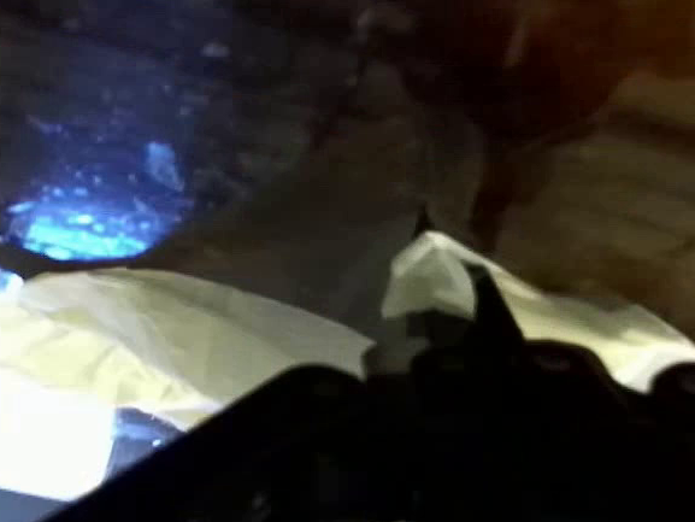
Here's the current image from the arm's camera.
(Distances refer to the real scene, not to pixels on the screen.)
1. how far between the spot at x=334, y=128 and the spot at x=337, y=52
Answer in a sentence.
A string stretched from the spot at x=334, y=128 to the spot at x=337, y=52 would measure 1.9 cm.
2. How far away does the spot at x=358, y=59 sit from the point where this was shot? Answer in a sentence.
By my estimate, the spot at x=358, y=59 is 12.5 cm from the camera.
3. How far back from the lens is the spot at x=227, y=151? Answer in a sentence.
Measured from the camera, the spot at x=227, y=151 is 15.2 cm away.
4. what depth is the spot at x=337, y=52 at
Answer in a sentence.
The camera is separated from the spot at x=337, y=52 by 12.4 cm.
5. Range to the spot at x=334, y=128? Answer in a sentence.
From the lens, the spot at x=334, y=128 is about 14.1 cm away.
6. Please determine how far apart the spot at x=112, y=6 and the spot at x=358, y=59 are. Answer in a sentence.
As the crow flies, the spot at x=112, y=6 to the spot at x=358, y=59 is 3.5 cm.
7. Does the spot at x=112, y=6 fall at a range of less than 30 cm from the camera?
Yep.
